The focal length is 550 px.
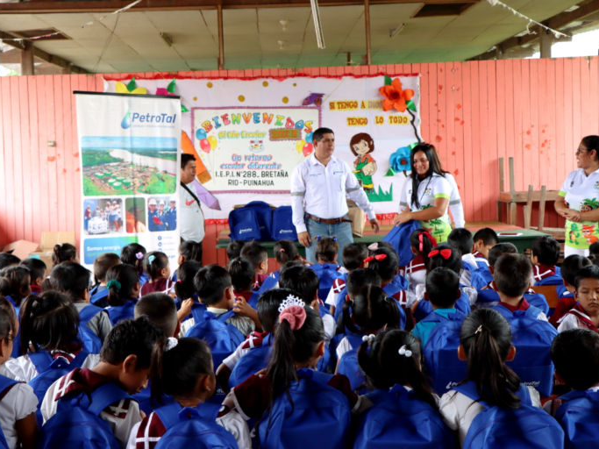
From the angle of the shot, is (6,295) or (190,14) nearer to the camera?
(6,295)

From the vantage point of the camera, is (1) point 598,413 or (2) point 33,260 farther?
(2) point 33,260

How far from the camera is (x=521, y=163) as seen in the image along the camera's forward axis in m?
6.37

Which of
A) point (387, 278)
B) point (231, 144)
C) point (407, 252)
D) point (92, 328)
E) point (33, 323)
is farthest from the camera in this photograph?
point (231, 144)

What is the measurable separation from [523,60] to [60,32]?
5.72 m

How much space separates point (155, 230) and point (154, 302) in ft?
8.58

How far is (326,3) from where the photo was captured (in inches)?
247

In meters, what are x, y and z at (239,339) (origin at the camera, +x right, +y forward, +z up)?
(-0.23, 2.13, -0.45)

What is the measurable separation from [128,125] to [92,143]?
12.5 inches

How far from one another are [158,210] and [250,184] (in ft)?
6.18

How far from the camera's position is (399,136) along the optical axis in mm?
6190

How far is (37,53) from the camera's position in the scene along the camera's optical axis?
7.90 m

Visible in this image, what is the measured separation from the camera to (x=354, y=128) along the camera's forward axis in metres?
6.17

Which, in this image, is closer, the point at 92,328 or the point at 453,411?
the point at 453,411

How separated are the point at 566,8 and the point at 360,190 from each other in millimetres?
4555

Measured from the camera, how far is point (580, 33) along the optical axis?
8.14m

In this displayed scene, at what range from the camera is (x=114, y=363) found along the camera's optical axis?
57.7 inches

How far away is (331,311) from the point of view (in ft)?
8.61

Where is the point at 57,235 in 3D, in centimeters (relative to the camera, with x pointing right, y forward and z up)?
(-275, 621, -12)

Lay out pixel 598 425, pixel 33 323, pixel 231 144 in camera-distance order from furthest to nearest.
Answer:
pixel 231 144 → pixel 33 323 → pixel 598 425

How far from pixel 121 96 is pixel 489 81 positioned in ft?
13.4

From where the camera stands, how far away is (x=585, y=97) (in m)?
6.31

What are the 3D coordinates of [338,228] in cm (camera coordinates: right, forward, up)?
(31, 429, -3)
